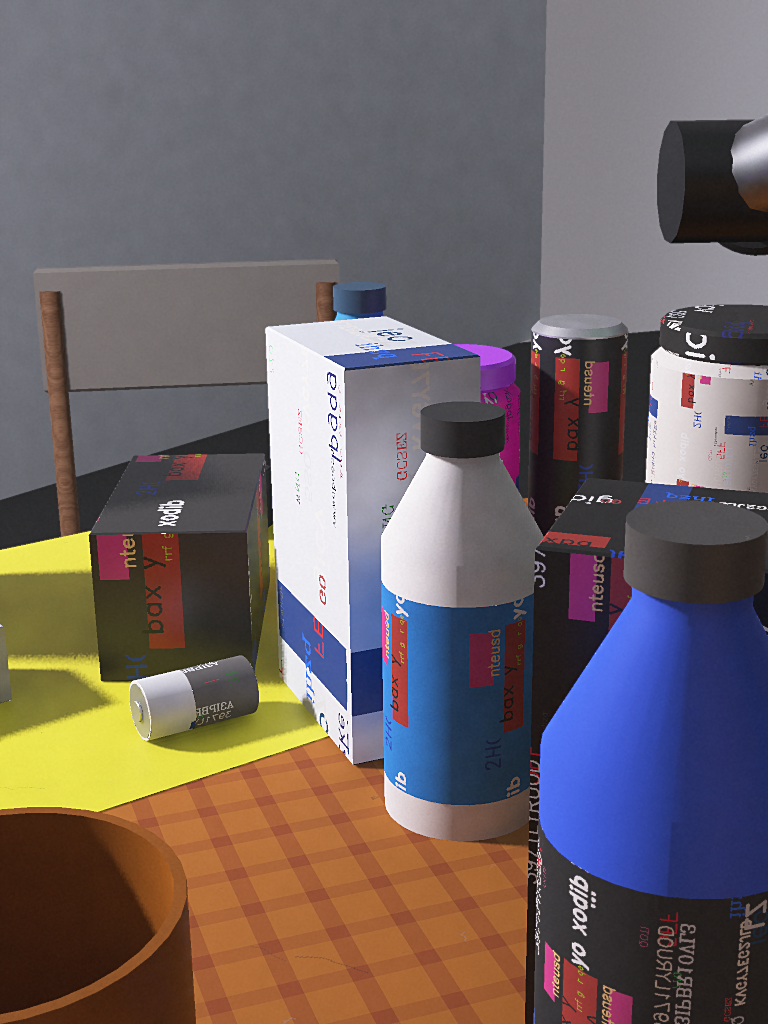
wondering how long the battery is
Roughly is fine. Approximately 0.05 metres
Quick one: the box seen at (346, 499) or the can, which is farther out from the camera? The can
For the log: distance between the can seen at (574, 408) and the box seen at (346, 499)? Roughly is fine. Approximately 0.26 metres
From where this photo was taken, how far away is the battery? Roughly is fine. Approximately 0.59 metres
